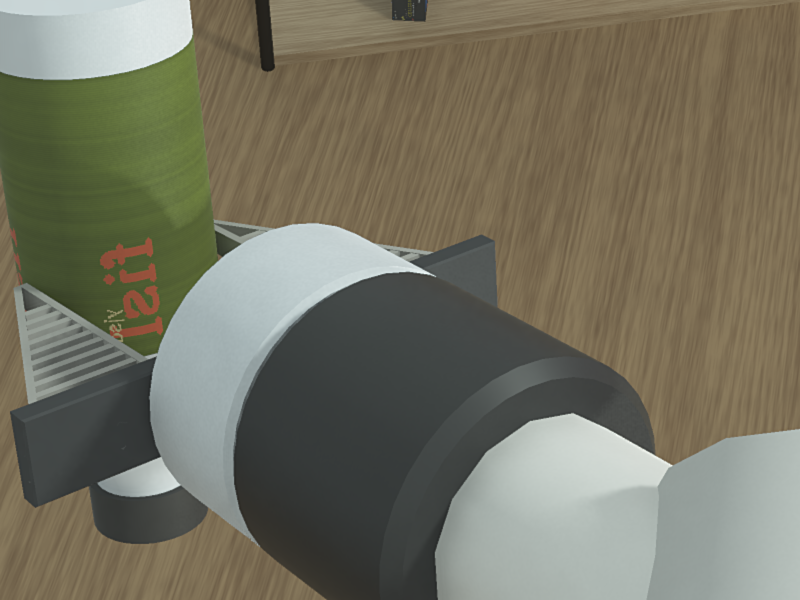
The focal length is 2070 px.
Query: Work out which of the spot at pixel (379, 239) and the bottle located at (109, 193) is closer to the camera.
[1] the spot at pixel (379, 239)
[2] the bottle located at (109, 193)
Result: [2]
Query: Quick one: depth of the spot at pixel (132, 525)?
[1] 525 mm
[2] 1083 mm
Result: [1]
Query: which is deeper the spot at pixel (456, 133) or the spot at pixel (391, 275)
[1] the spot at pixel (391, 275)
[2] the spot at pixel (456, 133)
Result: [2]
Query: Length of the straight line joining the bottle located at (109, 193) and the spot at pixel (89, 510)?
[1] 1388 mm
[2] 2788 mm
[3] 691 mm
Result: [1]
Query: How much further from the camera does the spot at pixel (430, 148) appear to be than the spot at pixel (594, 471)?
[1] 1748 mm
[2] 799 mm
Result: [1]
